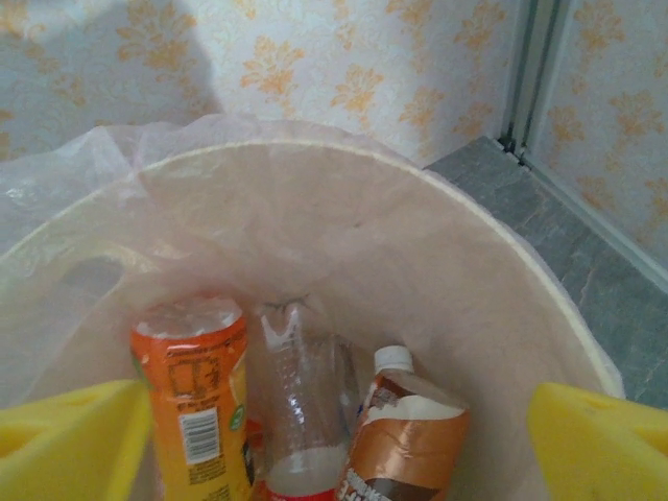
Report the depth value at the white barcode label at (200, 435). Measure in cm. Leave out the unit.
22.7
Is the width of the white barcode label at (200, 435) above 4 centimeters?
Nope
